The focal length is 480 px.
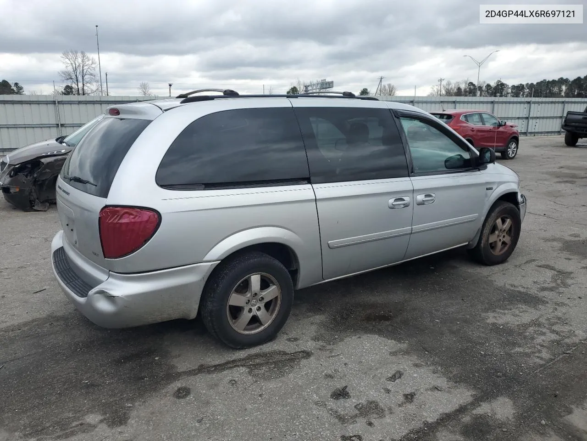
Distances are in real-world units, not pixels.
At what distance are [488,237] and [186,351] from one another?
3411mm

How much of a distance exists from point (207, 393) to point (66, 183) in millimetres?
1902

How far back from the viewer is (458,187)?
4.62 m

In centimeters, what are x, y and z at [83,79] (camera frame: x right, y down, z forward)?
(-1888, -1262, 4284)

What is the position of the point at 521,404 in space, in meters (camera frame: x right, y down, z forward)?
(1.38, 1.11, 2.89)

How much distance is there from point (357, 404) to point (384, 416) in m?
0.18

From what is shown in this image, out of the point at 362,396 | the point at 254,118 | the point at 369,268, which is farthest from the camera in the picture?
the point at 369,268

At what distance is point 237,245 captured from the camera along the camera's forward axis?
3221 mm

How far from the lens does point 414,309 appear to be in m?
4.23

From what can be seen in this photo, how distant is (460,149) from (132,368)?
3.64 m

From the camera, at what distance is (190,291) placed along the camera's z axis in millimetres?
3152

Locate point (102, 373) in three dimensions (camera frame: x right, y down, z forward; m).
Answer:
(-1.28, 1.03, 3.20)

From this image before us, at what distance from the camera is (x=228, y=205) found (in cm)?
317

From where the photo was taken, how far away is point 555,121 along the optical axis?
28891 millimetres

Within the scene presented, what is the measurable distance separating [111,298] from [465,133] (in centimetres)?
1399

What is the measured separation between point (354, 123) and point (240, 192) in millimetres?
1318

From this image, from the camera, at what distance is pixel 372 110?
417cm

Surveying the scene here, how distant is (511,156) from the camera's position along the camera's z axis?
16453 mm

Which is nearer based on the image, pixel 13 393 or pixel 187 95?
pixel 13 393

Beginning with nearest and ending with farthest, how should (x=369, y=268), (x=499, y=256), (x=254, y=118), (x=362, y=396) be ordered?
1. (x=362, y=396)
2. (x=254, y=118)
3. (x=369, y=268)
4. (x=499, y=256)

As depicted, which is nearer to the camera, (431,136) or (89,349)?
(89,349)

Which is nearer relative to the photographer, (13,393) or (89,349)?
(13,393)

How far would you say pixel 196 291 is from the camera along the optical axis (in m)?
3.18
